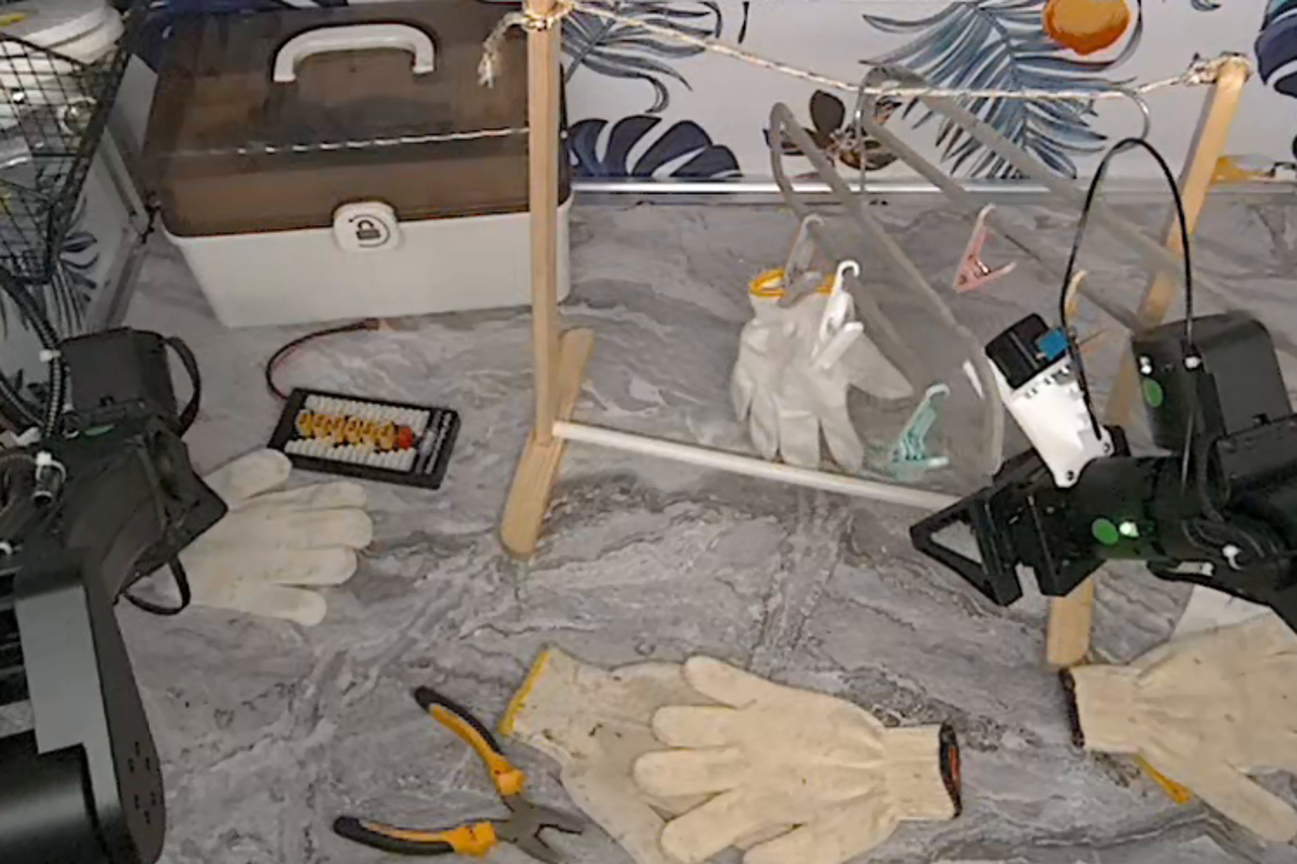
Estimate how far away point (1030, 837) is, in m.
0.87
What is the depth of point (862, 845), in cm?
85.2
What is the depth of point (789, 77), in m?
0.71
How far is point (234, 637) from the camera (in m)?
0.95
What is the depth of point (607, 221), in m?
1.22
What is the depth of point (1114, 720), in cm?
90.4
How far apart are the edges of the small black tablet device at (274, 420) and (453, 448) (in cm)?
14.6
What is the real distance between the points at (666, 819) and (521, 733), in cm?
11.8
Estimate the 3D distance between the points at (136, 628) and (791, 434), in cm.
51.1
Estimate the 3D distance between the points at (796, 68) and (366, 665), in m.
0.54
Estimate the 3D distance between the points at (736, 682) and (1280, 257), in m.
0.66
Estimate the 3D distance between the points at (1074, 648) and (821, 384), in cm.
26.6
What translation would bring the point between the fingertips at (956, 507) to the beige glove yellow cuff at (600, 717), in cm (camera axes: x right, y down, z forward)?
-23.0, 15.9, 9.1
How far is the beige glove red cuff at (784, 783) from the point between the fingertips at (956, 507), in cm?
22.8
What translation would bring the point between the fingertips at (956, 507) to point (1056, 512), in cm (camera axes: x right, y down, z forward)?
3.5, -1.0, -9.9
